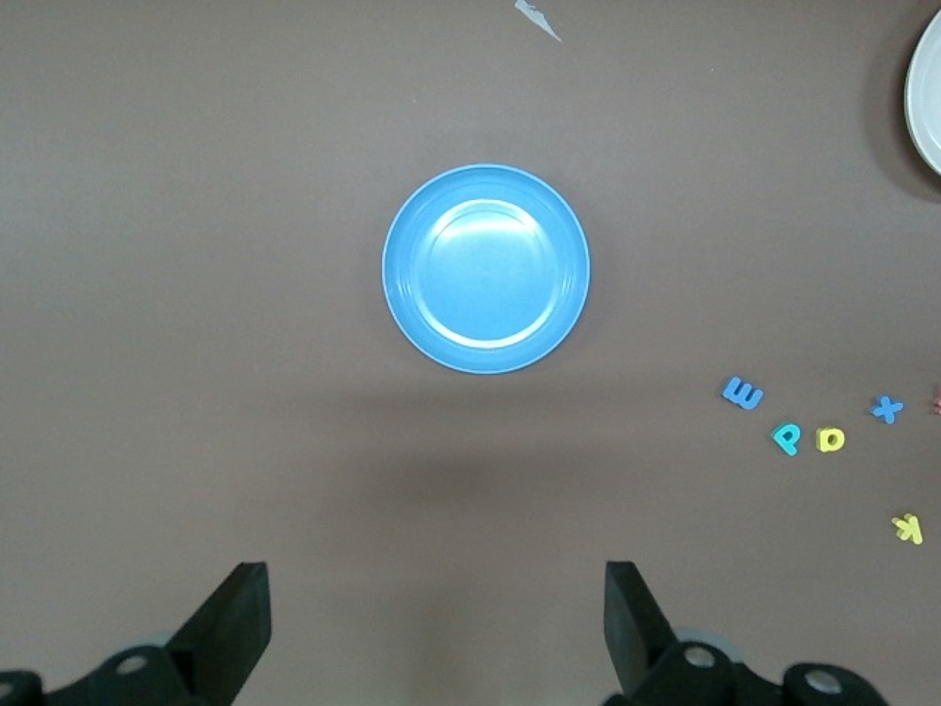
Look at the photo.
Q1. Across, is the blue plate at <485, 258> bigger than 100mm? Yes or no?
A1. yes

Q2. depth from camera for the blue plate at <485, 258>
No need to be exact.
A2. 22in

